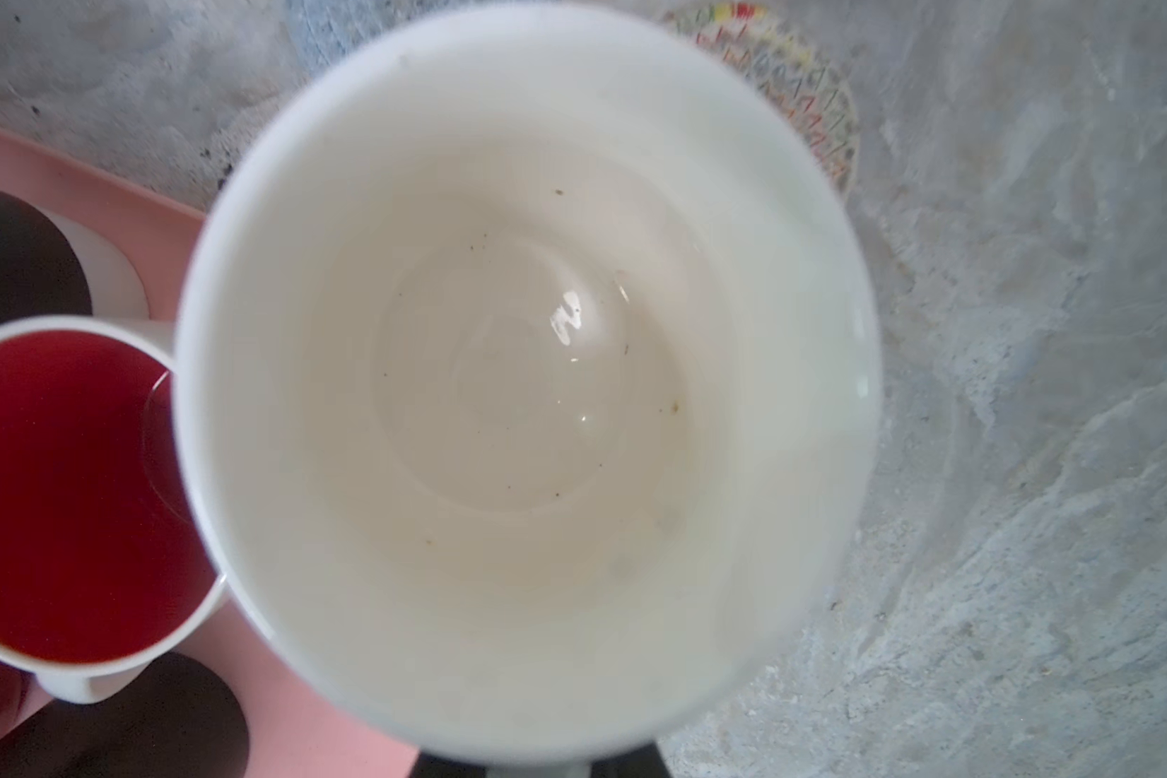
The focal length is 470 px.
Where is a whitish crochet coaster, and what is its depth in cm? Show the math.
Location: (806, 98)
Edges: (707, 4), (856, 150)
Size in pixels = sqrt((856 - 707)^2 + (150 - 4)^2) = 209 px
Actual size ≈ 8.1 cm
Depth = focal length * actual size / size in pixels = 470 * 8.1 / 209 = 18.2 cm
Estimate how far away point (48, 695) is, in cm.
20.2
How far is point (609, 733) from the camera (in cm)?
6.1
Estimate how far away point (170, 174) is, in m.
0.191
